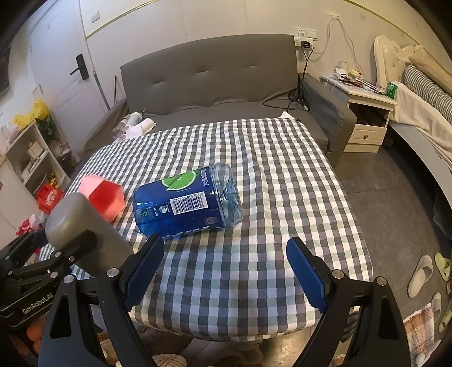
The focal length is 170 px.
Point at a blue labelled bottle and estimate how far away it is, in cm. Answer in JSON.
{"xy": [201, 199], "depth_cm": 15.8}
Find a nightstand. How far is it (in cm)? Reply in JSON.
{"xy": [366, 129], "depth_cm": 82.5}
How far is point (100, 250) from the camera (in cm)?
13.2
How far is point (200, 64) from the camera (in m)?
0.836
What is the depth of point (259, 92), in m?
0.923
